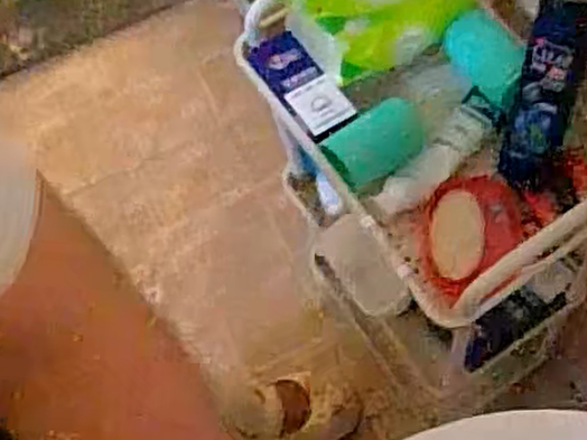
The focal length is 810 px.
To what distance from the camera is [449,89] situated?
79.0 cm

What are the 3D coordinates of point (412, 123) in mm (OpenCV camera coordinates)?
(119, -95, 776)

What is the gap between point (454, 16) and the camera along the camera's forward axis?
0.77 m

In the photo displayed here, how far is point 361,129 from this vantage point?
0.78m

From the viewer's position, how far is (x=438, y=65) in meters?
0.79

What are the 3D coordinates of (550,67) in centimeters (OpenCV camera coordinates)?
(23.6, -13.9, 70.3)

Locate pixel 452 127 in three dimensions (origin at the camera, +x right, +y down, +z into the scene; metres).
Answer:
(0.158, -0.092, 0.773)

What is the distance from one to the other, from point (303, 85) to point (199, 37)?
0.11 metres

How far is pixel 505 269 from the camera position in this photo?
0.67 m

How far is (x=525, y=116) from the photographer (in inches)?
28.85

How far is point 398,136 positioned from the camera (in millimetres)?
776

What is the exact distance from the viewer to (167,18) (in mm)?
799

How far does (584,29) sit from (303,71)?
0.888 feet

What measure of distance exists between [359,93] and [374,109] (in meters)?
0.02

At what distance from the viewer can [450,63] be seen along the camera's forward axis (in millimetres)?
785
